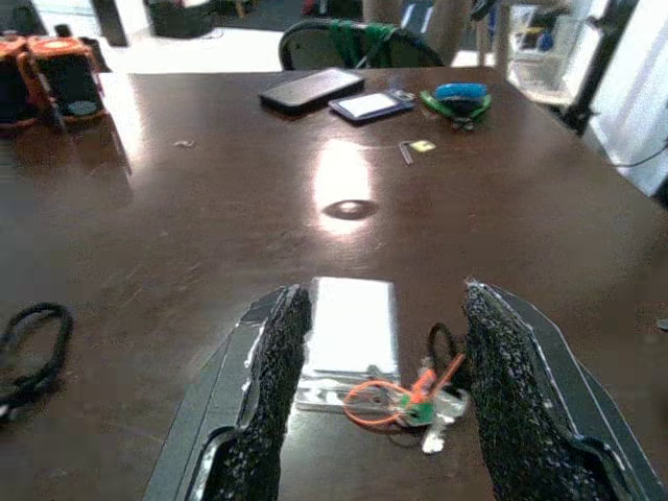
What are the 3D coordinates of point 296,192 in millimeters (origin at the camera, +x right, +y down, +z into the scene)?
(-38, -61, 431)

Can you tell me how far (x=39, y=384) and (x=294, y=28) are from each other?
85.9 cm

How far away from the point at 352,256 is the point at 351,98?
1.132 ft

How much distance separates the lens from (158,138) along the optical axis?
1.726 feet

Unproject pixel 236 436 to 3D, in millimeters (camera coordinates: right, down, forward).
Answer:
(-15, 28, 67)

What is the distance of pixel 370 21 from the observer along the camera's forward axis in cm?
107.6

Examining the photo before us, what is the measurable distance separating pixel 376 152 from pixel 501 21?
1.070m

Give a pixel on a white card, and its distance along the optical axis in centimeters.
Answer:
(351, 334), 28.9 centimeters

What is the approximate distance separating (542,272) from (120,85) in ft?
2.137

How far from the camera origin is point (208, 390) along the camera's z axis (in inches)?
2.97

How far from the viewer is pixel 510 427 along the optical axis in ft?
0.259

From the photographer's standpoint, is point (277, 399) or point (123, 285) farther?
point (123, 285)

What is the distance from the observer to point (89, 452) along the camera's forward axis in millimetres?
230

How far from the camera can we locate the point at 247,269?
1.120 feet

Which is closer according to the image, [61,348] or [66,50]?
[61,348]

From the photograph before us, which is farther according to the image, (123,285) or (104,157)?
(104,157)

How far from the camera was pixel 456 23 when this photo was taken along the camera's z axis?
101.6cm

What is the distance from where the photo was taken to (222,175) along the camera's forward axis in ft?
1.499
